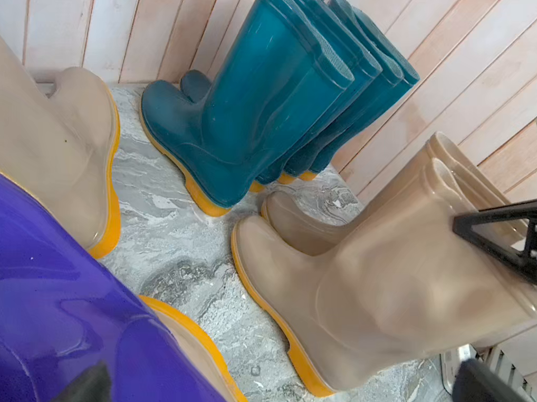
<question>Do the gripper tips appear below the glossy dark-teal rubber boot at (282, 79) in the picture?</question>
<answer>yes</answer>
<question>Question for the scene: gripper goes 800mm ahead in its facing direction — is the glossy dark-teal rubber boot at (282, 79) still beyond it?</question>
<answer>no</answer>
